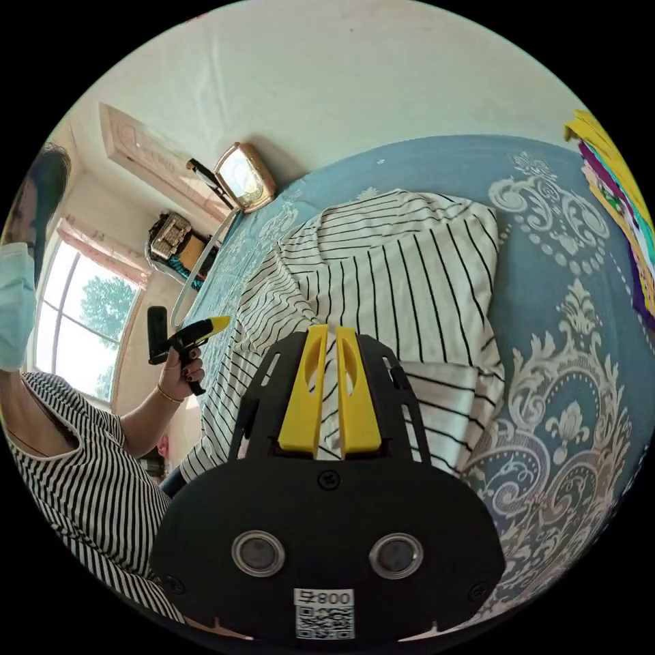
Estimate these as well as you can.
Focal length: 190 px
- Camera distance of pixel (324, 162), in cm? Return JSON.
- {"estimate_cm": 67.1}
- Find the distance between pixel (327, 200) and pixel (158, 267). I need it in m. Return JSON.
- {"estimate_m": 2.907}
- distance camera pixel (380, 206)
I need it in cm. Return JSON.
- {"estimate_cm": 37.1}
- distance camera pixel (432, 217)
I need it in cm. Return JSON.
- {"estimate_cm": 27.1}
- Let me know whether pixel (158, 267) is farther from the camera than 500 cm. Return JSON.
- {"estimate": false}
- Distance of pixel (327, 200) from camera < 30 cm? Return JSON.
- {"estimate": false}
